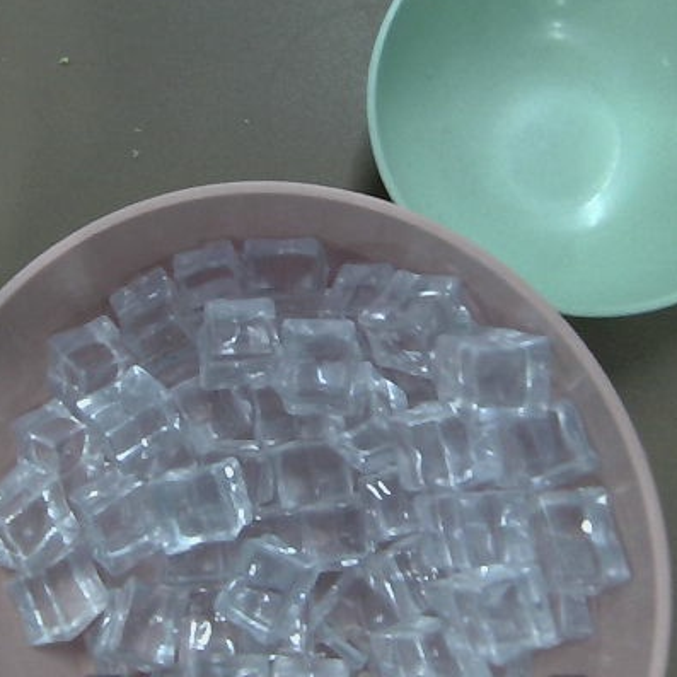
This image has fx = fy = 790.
the ice at (58,601) grasp width (m) = 0.027
the ice at (58,601) camera range (m) = 0.248
